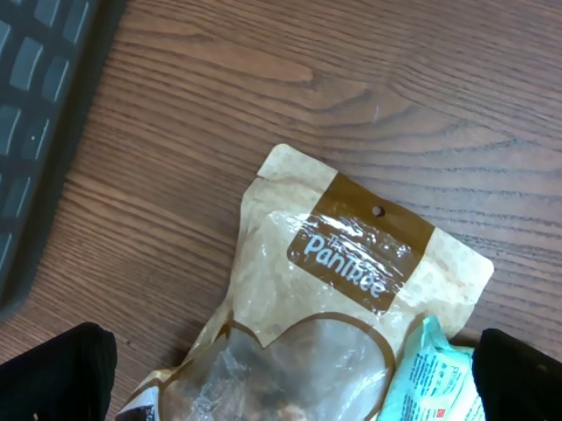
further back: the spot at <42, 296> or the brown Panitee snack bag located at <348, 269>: The spot at <42, 296>.
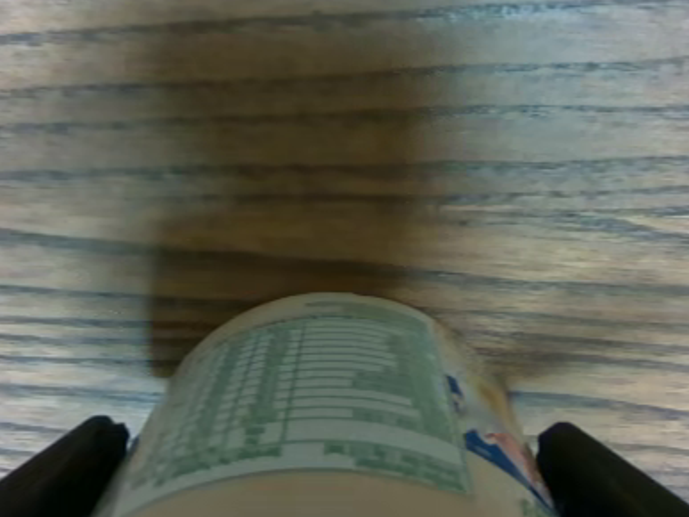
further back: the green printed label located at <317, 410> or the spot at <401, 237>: The spot at <401, 237>.
